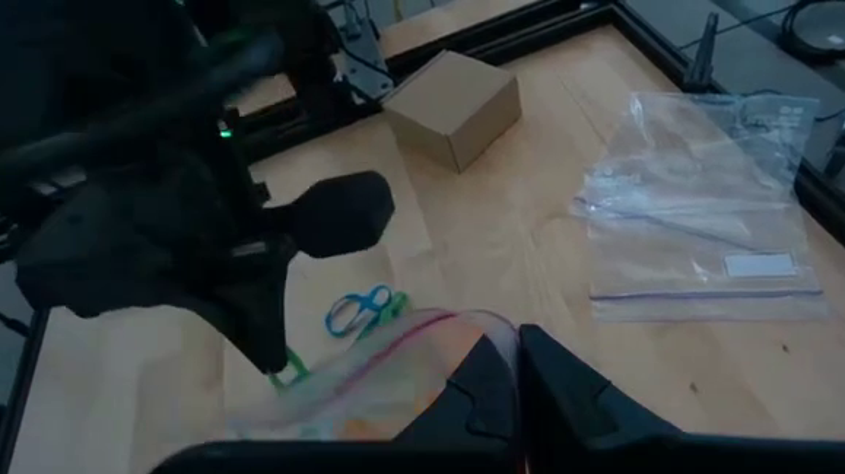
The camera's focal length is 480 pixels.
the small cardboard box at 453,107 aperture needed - 119 millimeters
